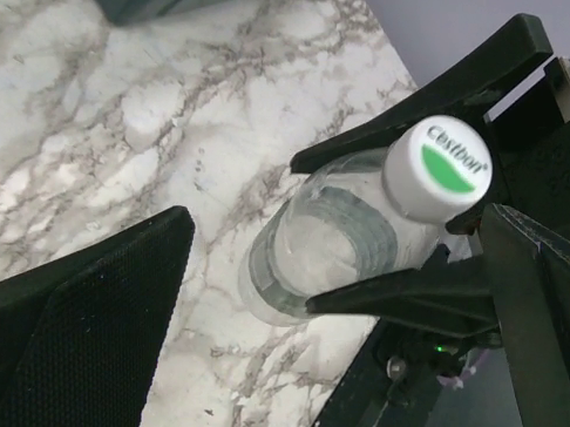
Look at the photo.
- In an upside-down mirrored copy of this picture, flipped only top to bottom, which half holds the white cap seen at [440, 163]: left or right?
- Right
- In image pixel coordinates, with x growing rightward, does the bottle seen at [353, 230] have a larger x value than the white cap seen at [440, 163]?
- No
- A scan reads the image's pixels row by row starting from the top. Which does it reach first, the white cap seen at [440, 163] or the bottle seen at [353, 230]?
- The white cap
